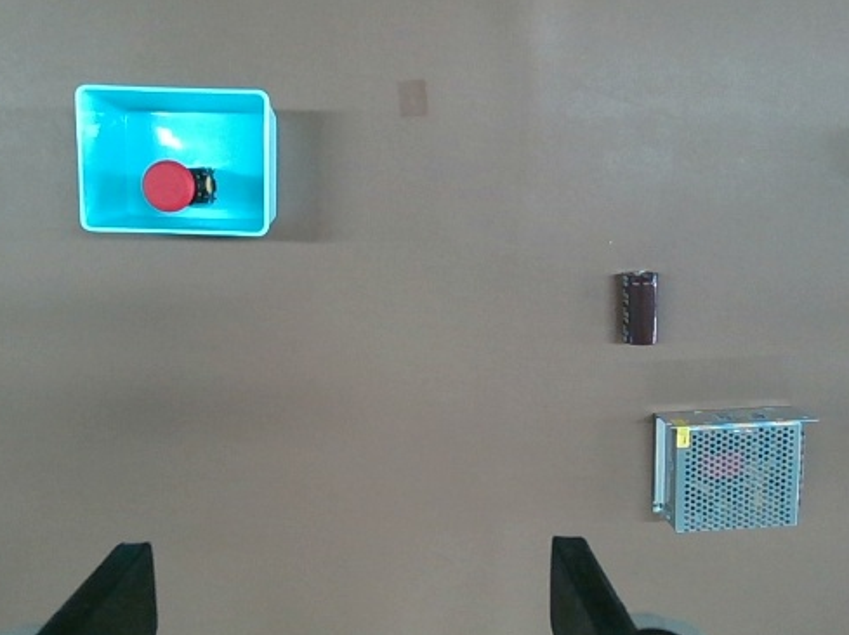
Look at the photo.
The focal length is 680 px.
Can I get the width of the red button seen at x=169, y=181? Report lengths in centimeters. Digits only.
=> 3.9
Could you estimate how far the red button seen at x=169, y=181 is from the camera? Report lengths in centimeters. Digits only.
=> 49.8
